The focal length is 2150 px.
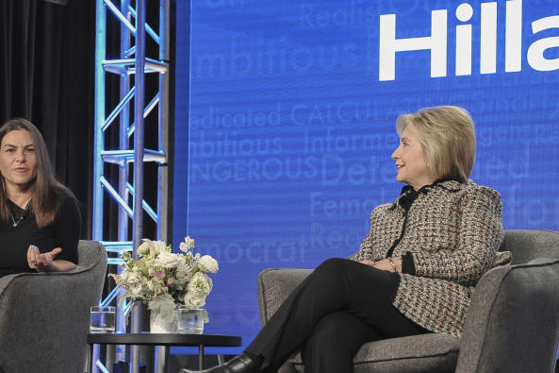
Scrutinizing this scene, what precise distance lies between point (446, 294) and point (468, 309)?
0.08m

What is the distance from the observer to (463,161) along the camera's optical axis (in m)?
6.35

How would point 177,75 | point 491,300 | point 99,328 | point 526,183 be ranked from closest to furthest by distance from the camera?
point 491,300 < point 99,328 < point 526,183 < point 177,75

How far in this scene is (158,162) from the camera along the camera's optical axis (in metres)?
10.7

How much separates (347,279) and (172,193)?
17.8 feet

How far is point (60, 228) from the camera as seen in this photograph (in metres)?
6.96

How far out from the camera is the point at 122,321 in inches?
383

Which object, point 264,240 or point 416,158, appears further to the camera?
point 264,240

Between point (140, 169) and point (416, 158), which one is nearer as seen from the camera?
point (416, 158)

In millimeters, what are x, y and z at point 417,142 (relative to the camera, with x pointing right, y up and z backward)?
(409, 132, -6383)

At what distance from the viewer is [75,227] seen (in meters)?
7.04

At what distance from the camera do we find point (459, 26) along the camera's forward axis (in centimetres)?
952

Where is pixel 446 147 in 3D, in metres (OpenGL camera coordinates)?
(0.49, 0.11, -6.31)

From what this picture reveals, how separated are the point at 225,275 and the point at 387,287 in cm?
462

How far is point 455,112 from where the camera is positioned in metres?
6.40

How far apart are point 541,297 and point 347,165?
4.40m

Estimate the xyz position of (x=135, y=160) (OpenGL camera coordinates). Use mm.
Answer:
(-664, 122, -9880)

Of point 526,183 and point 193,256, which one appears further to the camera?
point 526,183

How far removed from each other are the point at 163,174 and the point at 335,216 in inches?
48.1

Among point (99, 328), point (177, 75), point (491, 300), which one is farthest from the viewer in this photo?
point (177, 75)

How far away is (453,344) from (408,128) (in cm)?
116

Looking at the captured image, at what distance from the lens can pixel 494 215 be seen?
19.8 ft

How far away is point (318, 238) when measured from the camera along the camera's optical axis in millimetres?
9875
